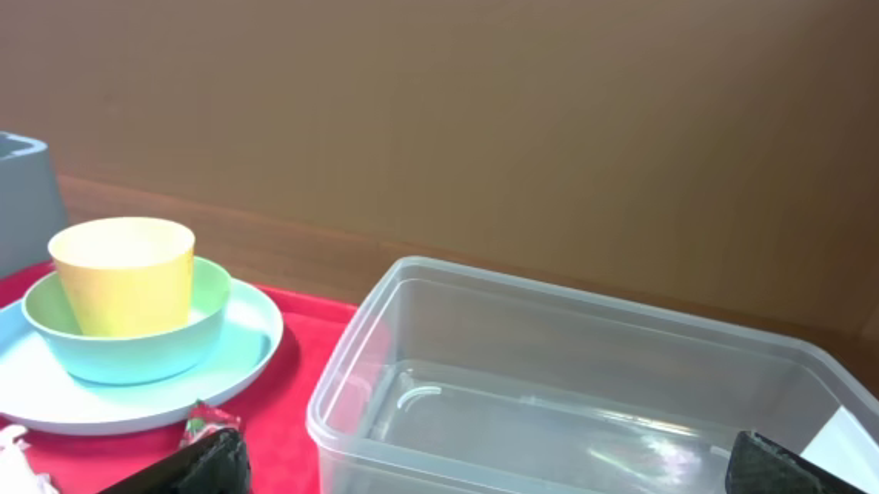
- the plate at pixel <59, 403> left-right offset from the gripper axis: 26.1 cm to the left
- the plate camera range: 30.0 cm
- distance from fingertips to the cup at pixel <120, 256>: 31.5 cm
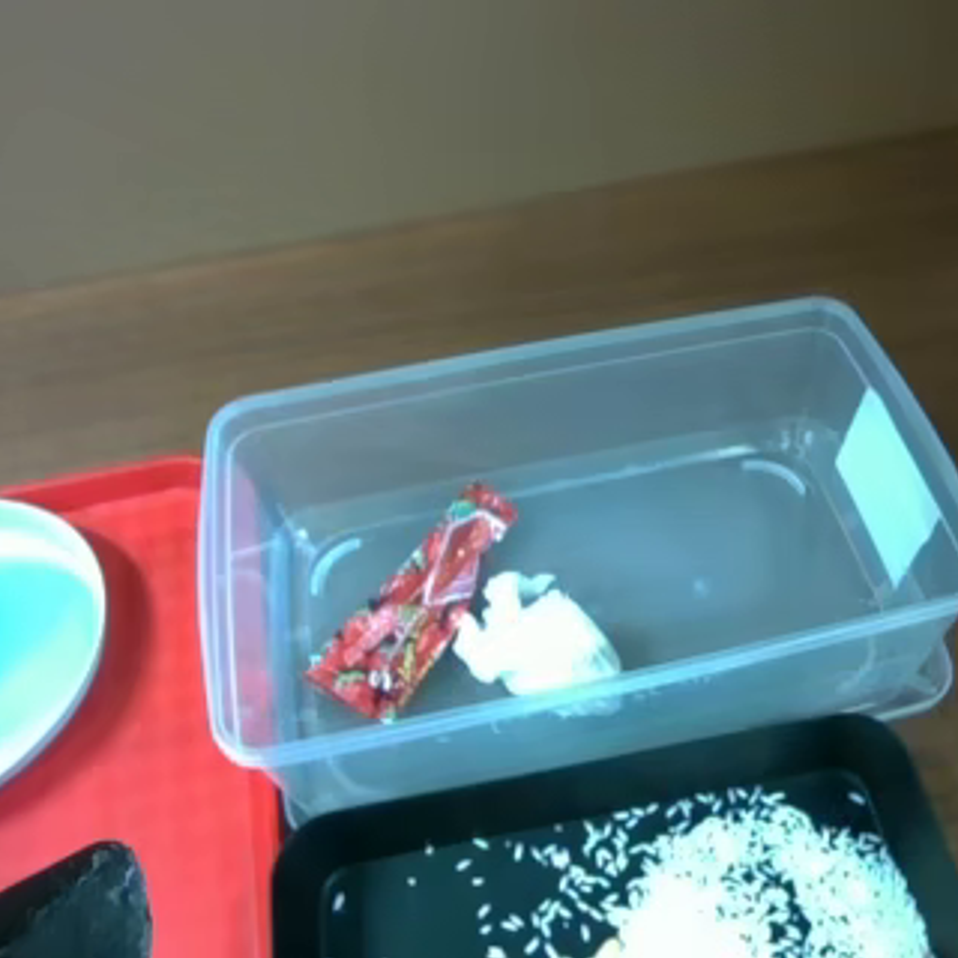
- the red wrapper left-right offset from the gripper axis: 10.9 cm to the left
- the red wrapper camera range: 46.0 cm
